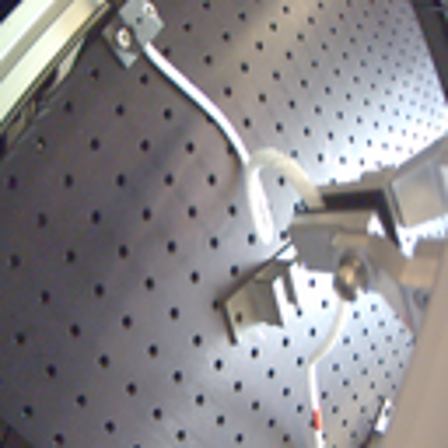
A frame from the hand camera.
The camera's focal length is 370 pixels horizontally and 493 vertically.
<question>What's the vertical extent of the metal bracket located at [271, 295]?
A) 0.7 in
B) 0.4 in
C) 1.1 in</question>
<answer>C</answer>
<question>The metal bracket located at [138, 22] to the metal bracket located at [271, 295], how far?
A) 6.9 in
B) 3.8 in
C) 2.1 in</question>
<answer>A</answer>
